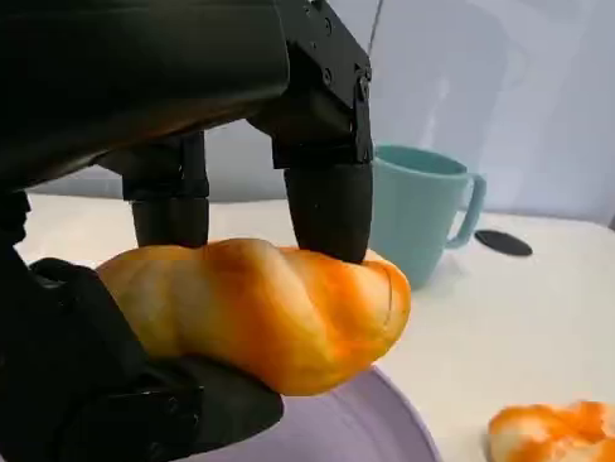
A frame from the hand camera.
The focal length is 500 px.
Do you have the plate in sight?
yes
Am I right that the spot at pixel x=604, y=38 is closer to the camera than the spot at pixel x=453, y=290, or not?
no
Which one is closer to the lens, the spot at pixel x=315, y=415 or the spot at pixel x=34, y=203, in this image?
spot at pixel x=315, y=415
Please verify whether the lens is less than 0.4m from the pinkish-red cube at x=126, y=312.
no pinkish-red cube visible
